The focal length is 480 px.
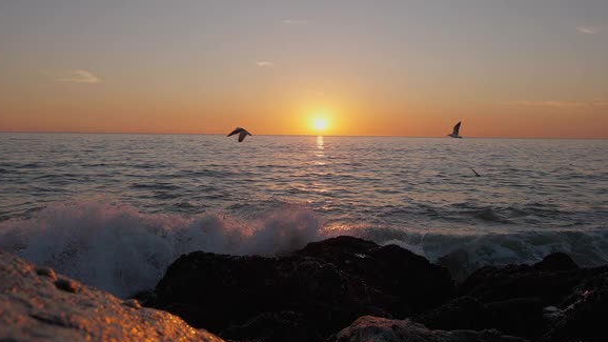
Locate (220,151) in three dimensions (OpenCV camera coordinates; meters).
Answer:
(-9.18, -2.19, 53.04)

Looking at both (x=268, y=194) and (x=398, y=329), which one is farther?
(x=268, y=194)

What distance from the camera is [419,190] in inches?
871

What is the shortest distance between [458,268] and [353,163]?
102 feet

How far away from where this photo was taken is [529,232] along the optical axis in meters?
13.0

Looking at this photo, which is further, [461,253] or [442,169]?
[442,169]

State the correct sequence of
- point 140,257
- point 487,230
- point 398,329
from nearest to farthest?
point 398,329 < point 140,257 < point 487,230

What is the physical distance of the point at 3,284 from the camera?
1.81m

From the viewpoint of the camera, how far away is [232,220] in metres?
13.1

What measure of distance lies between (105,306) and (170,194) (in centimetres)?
1718

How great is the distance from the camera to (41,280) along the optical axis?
204cm

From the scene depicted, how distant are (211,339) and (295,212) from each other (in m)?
10.7

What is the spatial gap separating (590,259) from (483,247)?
8.22 ft

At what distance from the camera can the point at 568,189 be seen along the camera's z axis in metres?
22.6

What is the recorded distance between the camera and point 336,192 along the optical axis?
71.6 ft

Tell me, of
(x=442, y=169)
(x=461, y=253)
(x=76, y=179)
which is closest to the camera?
(x=461, y=253)

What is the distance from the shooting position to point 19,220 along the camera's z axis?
1228 centimetres

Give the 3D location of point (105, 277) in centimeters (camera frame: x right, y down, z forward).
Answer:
(-368, 197, 896)

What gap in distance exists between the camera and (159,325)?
2.26m

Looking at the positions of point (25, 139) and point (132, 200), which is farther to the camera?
point (25, 139)

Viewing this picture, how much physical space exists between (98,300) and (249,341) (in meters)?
1.71

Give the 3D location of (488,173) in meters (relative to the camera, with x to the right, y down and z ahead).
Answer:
(12.09, 0.14, 31.50)

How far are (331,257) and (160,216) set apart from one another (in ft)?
18.8
